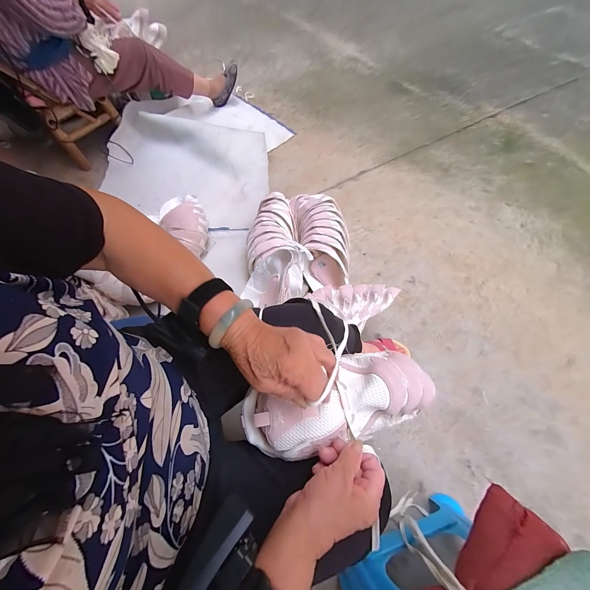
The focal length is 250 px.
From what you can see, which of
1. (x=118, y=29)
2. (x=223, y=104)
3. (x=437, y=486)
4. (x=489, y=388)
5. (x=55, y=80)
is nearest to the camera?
(x=437, y=486)

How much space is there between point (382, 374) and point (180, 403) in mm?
252

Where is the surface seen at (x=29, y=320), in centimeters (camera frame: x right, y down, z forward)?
(-18.1, 1.7, 17.1)

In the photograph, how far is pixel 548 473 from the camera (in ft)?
1.983

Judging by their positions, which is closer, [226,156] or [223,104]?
[226,156]

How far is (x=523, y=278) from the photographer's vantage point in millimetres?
849

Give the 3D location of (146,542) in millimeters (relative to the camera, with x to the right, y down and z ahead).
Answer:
(-136, 227, 230)

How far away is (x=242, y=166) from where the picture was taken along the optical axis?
1104 millimetres

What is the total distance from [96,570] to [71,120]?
5.081 ft

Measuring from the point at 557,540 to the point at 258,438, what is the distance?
44.2 cm

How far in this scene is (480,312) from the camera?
2.614 ft

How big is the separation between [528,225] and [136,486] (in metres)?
1.339

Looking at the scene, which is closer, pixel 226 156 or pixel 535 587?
pixel 535 587

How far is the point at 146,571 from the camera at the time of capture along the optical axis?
225 millimetres

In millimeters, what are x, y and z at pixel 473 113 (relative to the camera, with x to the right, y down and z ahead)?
(886, -902, 1244)

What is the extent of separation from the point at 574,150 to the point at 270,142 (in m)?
1.410

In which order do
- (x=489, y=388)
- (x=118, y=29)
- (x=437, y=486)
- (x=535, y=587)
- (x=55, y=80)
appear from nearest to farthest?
(x=535, y=587) < (x=437, y=486) < (x=489, y=388) < (x=55, y=80) < (x=118, y=29)

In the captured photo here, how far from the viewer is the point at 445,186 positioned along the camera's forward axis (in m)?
1.040

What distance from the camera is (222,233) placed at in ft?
3.096

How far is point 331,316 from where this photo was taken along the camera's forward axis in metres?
0.393

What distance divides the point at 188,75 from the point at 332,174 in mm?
815

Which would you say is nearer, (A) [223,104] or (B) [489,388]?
(B) [489,388]

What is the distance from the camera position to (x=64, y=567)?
0.148m
